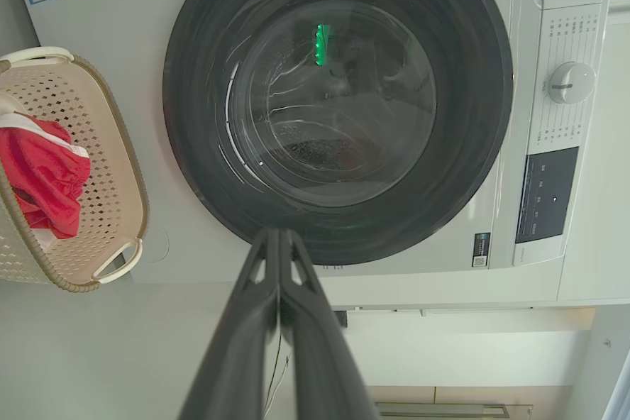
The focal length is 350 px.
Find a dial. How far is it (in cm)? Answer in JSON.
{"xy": [571, 84], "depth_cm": 46.0}
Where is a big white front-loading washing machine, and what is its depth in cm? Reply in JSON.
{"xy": [347, 69], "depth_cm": 48.4}
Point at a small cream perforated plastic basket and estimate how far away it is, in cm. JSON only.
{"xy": [114, 194], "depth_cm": 51.3}
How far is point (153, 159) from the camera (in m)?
0.551
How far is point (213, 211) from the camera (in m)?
0.528
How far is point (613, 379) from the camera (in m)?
2.126
